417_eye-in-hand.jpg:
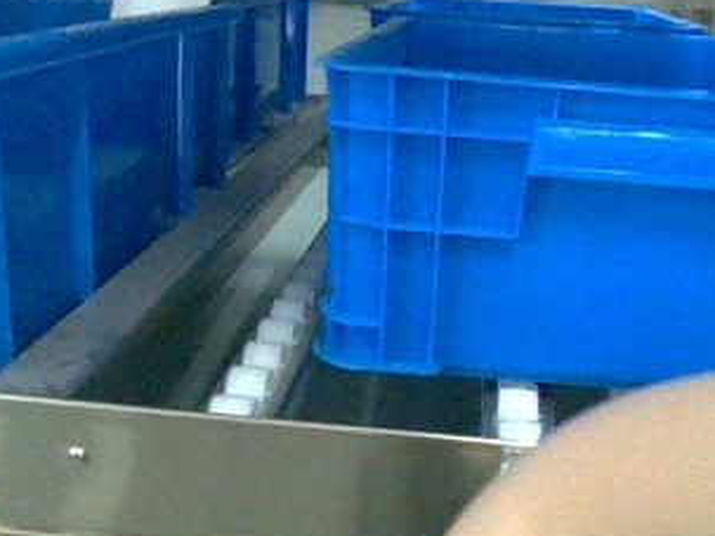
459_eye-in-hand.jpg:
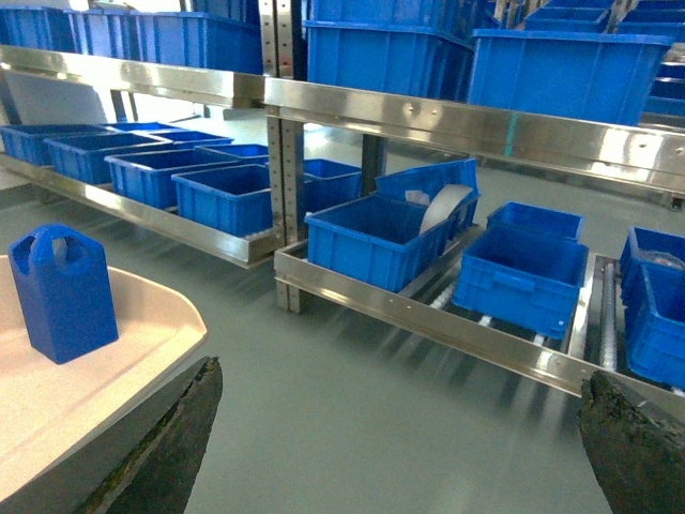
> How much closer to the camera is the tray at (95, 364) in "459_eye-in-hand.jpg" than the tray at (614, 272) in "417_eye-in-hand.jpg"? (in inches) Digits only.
7.1
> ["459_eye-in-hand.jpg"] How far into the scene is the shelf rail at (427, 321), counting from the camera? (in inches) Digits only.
48.5
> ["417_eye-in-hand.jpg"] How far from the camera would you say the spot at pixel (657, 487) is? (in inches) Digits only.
2.8
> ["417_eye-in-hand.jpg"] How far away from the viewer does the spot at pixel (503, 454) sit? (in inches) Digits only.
16.6
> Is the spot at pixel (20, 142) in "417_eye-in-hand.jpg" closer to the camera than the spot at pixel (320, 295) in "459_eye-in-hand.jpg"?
Yes.
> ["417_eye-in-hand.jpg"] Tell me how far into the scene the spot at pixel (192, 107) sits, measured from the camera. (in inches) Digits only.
29.4
